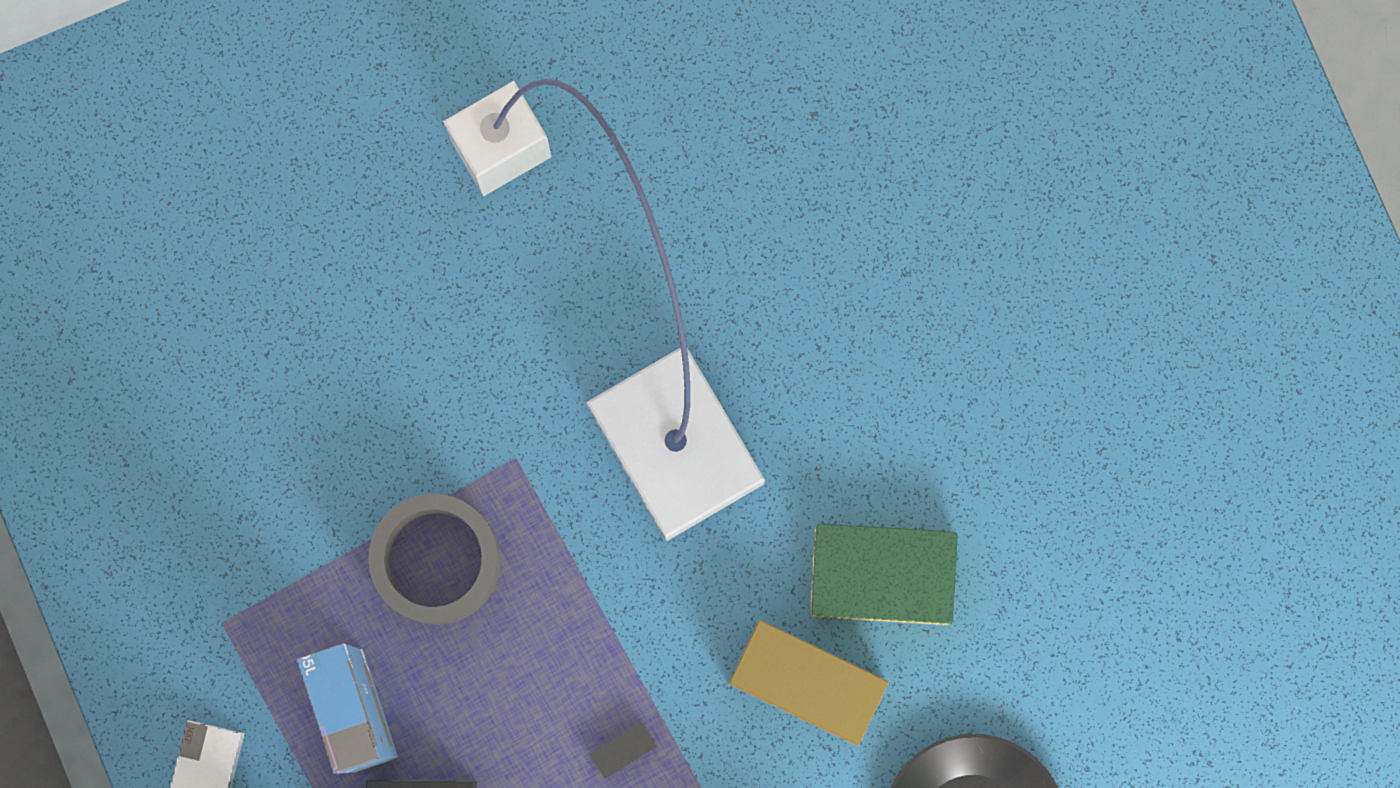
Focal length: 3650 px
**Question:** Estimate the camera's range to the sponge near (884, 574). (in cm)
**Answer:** 285 centimetres

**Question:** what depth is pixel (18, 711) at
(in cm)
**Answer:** 361 centimetres

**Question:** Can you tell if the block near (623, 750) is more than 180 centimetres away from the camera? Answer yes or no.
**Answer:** yes

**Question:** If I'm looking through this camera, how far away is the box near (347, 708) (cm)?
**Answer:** 270 centimetres

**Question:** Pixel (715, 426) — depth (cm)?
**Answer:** 284 centimetres

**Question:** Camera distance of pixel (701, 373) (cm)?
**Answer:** 285 centimetres

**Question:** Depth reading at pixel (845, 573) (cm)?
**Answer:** 285 centimetres

